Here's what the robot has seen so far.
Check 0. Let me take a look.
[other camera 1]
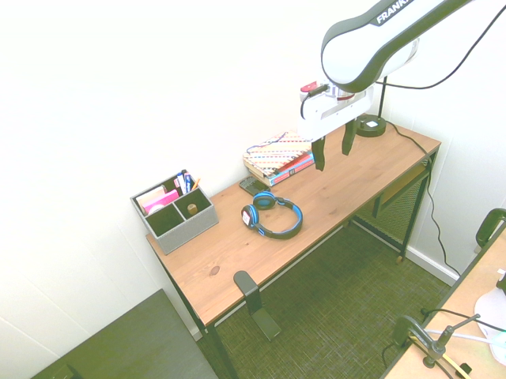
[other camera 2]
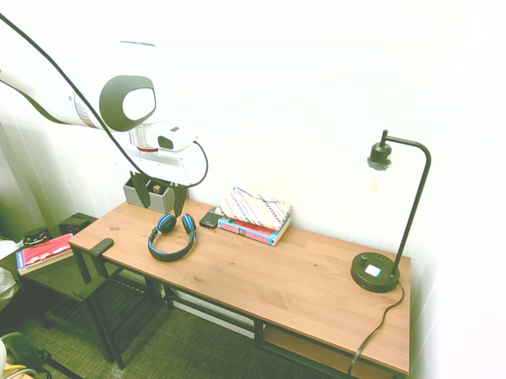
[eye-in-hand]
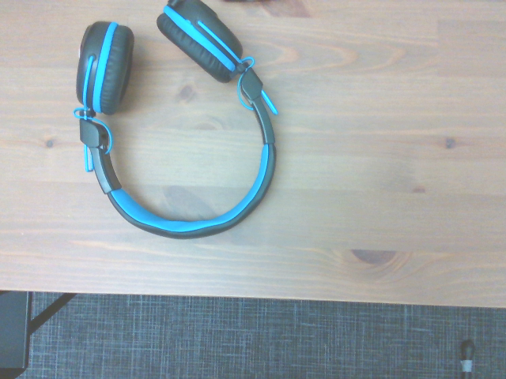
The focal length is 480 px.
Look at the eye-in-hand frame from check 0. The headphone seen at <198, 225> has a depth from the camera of 0.35 metres.
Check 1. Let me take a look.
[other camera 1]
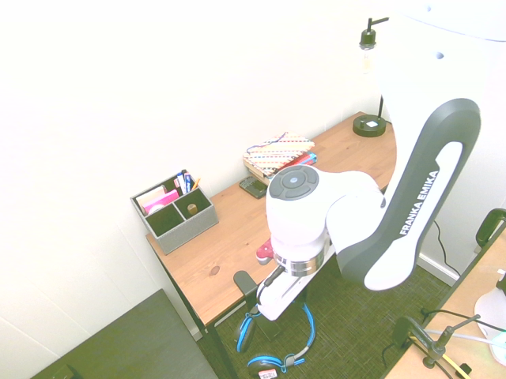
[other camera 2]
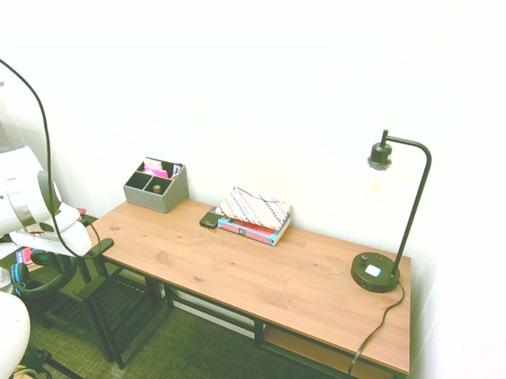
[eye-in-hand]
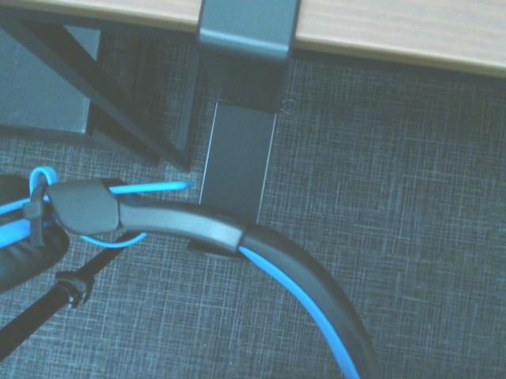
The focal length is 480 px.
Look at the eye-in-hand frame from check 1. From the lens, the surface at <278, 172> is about 0.96 metres away.
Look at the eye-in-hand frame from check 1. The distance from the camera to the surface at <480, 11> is 0.20 metres.
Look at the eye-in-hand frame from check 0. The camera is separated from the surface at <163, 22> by 0.32 metres.
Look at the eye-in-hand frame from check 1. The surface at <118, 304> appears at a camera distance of 0.94 metres.
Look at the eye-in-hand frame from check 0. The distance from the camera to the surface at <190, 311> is 1.12 metres.
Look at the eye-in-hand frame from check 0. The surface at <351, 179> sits 0.37 metres from the camera.
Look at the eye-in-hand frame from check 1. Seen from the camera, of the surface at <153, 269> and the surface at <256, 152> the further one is the surface at <153, 269>.
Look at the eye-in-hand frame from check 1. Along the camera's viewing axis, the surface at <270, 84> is 0.23 metres out.
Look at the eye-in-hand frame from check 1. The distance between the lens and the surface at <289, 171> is 0.96 metres.
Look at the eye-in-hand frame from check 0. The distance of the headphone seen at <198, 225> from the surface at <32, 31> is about 0.21 metres.
